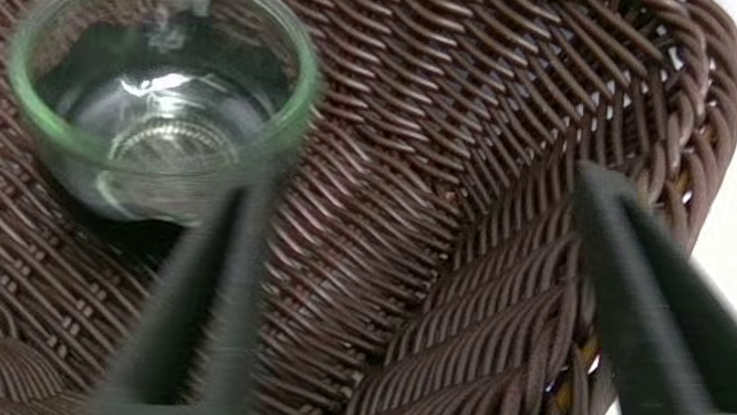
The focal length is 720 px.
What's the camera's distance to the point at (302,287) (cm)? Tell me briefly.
21.5 cm from the camera.
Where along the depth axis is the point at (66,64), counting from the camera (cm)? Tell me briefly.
Approximately 19.1 cm.
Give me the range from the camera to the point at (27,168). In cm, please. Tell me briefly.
Looks like 21.4 cm.
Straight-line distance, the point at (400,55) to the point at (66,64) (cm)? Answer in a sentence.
That's roughly 10.2 cm.
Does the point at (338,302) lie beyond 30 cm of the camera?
No
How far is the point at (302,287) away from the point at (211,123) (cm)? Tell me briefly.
approx 5.5 cm
